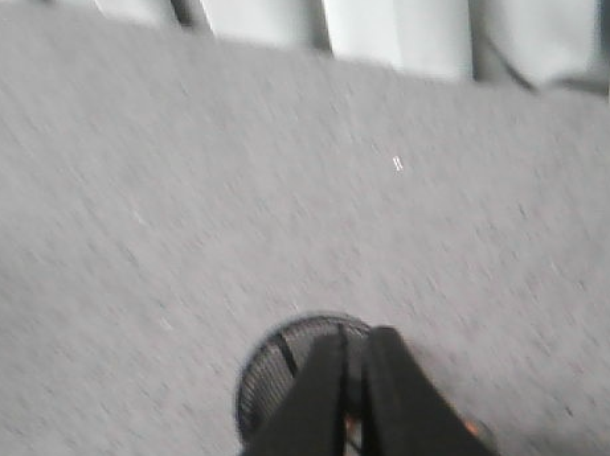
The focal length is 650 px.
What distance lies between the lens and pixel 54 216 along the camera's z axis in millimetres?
529

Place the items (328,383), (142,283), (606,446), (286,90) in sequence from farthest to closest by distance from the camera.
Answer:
(286,90), (142,283), (606,446), (328,383)

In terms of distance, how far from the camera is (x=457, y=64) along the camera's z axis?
55.3 cm

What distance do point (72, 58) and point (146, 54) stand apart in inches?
2.77

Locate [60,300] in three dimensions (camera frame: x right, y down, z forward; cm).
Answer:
(-17.5, 5.2, 48.7)

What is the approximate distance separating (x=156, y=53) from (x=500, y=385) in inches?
16.69

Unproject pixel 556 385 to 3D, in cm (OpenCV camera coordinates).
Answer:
(16.0, 10.0, 40.6)

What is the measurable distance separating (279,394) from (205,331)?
117 mm

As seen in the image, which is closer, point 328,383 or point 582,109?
point 328,383

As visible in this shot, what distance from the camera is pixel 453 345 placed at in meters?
0.429

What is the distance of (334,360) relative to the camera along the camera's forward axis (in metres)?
0.100

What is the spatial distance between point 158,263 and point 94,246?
0.054 metres

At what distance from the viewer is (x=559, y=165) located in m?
0.492

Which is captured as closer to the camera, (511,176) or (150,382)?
(150,382)

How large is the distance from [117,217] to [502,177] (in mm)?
302

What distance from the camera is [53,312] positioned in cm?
48.3

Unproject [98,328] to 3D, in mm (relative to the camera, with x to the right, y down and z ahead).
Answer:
(-143, 70, 471)

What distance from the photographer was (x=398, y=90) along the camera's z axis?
553mm

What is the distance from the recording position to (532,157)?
0.499 metres

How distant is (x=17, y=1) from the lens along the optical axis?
679mm

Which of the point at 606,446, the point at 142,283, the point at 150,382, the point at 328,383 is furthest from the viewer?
the point at 142,283

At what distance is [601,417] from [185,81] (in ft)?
1.409

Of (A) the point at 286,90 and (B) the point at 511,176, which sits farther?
(A) the point at 286,90
